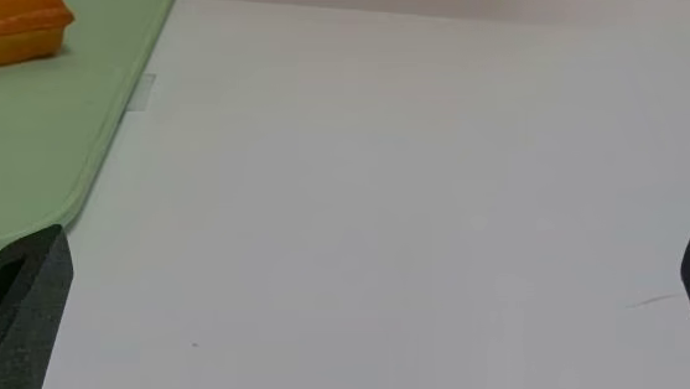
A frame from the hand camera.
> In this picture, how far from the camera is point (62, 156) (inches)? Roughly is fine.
12in
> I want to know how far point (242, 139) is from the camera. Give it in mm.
329mm
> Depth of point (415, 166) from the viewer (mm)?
325mm
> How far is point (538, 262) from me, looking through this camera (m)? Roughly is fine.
0.29m
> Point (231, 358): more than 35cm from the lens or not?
nope
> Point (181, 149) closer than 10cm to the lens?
nope
